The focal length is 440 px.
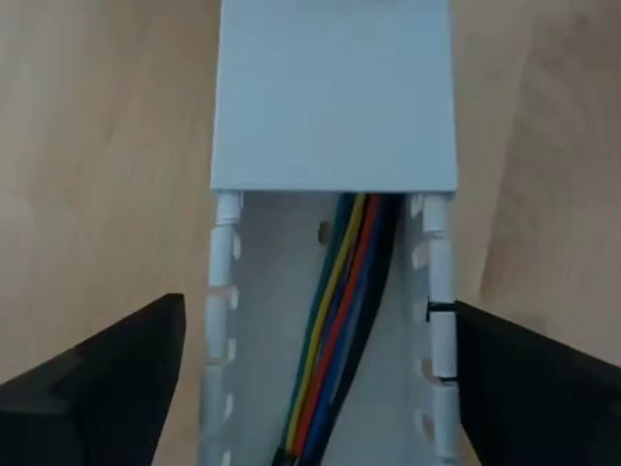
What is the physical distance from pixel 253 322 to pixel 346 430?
0.136ft

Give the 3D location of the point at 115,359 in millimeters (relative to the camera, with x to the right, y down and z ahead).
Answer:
(-31, 20, 67)

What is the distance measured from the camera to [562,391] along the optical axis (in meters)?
0.069

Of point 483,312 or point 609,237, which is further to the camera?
point 609,237

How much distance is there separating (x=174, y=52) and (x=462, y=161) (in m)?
0.107

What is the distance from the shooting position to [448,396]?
9.7cm

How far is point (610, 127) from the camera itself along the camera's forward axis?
0.148 m

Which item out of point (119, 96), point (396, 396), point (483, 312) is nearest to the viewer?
point (483, 312)

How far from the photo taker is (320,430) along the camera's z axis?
0.413ft

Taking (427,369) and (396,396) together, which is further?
(396,396)

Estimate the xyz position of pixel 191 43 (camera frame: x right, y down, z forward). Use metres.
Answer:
(-0.043, -0.069, 0.155)

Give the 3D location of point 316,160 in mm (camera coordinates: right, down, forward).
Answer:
(1, -16, 99)

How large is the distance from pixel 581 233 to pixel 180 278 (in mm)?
126

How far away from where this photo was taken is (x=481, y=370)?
8.9 centimetres

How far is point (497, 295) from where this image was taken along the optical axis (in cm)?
13.7

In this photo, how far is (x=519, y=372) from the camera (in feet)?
0.257

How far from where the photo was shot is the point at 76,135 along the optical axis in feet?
0.488

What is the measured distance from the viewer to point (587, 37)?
0.505 feet

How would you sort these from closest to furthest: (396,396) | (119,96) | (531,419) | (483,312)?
(531,419), (483,312), (396,396), (119,96)

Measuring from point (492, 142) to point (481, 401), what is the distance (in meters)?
0.089

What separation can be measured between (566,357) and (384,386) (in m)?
0.062

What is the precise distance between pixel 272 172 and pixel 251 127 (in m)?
0.012

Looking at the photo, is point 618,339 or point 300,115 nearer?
point 300,115
